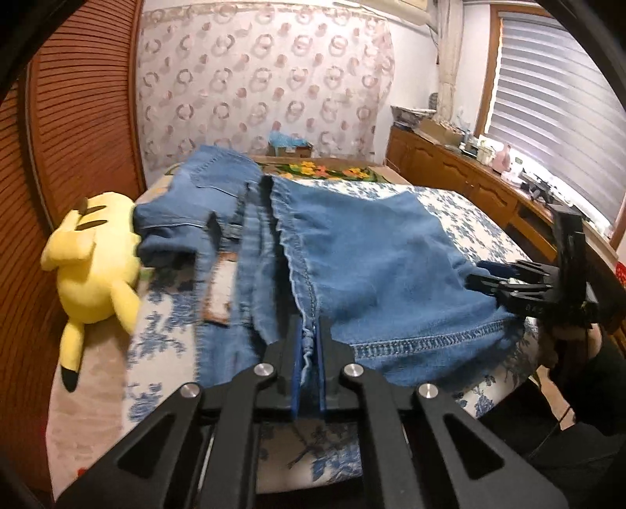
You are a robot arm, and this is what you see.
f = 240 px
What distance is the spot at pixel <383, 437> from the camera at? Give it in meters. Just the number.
0.047
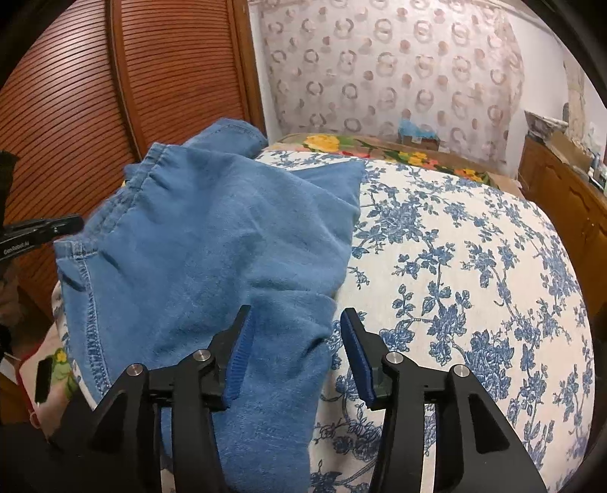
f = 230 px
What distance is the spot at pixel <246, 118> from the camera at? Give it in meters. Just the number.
1.190
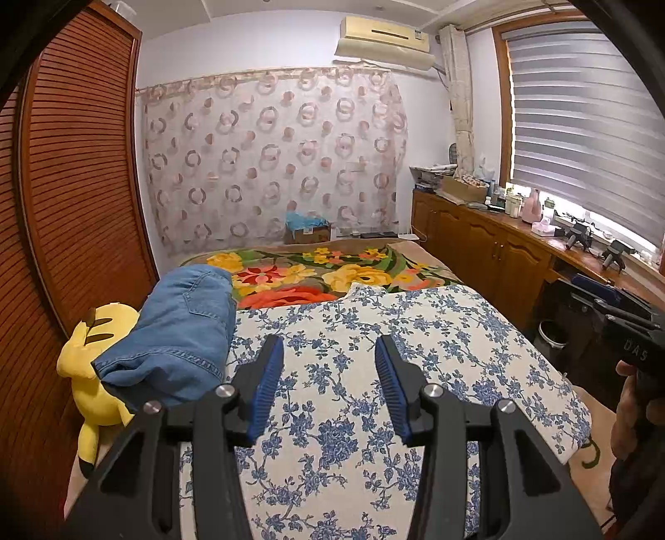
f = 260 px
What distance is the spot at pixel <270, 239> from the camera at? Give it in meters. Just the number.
2.193
